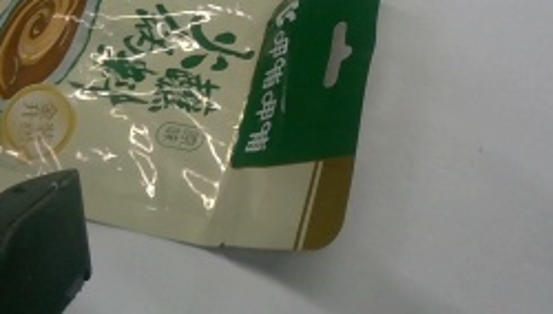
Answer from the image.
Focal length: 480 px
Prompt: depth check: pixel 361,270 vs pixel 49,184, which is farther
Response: Pixel 361,270 is further.

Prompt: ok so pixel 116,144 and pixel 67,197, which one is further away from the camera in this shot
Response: pixel 116,144

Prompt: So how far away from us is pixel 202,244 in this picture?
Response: Around 15.1 centimetres.

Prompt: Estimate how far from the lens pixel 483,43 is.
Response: Approximately 18.1 centimetres.

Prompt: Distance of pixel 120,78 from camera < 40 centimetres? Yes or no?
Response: Yes.

